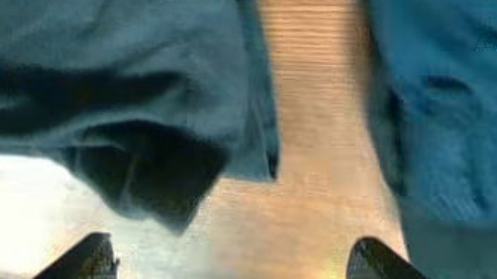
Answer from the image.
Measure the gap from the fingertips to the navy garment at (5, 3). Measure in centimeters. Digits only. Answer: 15.9
